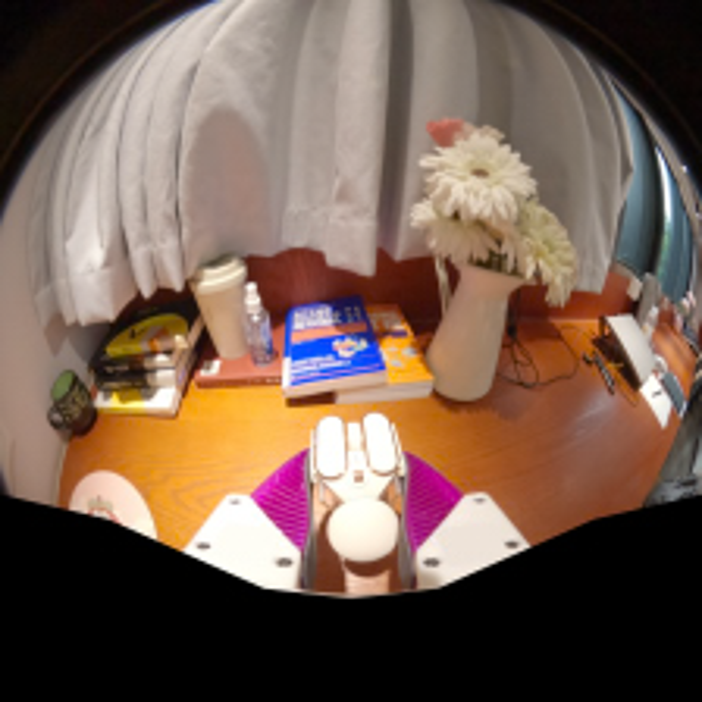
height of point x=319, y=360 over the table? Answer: 5 cm
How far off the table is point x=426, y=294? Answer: 6 cm
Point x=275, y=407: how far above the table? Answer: 0 cm
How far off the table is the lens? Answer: 32 cm
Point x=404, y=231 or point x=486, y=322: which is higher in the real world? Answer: Point x=404, y=231
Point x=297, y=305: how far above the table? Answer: 5 cm
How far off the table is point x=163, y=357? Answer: 7 cm
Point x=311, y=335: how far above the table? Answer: 5 cm
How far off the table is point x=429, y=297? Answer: 5 cm
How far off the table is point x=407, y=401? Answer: 0 cm
